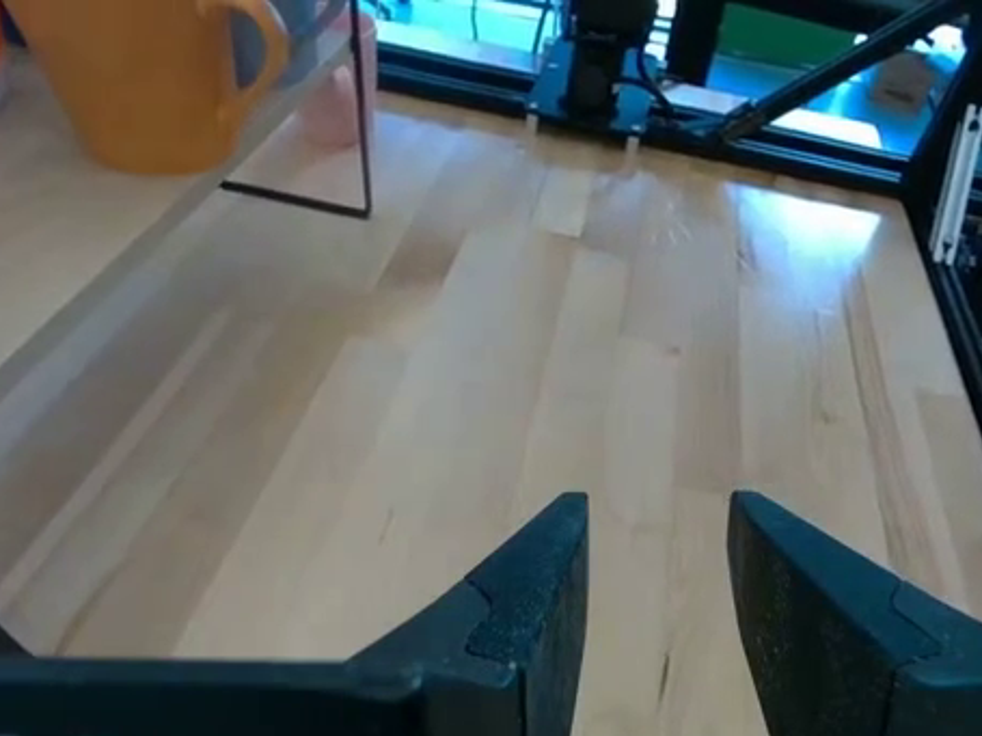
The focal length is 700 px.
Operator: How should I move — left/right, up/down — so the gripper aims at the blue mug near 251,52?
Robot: left 18.0 centimetres, up 9.9 centimetres
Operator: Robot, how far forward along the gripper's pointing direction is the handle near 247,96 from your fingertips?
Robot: roughly 27.7 centimetres
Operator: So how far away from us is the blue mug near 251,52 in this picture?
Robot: roughly 34.4 centimetres
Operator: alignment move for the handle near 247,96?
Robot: left 18.2 centimetres, up 7.8 centimetres
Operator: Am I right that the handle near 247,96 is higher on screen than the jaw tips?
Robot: yes
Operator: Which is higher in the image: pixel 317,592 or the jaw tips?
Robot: the jaw tips
